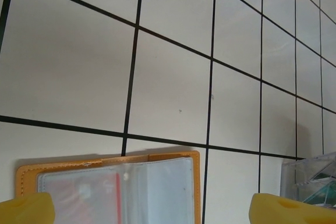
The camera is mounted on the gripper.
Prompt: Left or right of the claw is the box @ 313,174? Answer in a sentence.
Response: To reach the box @ 313,174, the hand has to go right.

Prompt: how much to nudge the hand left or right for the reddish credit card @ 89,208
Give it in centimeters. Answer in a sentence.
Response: Lining my fingers up with the reddish credit card @ 89,208 takes a sideways move of 4.5cm to the left.

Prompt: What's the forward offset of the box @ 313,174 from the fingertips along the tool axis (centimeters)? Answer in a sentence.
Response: The approach-axis offset between the TCP and the box @ 313,174 is 17.3cm.

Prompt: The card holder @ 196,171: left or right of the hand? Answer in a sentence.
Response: To line up with the card holder @ 196,171, the gripper must shift right.

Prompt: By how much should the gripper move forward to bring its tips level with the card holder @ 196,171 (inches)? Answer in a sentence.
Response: The forward offset of the card holder @ 196,171 from the gripper's fingertips along the approach axis is 4.4in.

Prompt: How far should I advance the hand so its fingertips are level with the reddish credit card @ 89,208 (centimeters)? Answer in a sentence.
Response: Measured along the approach axis, the fingertips are short of the reddish credit card @ 89,208 by 5.0cm.

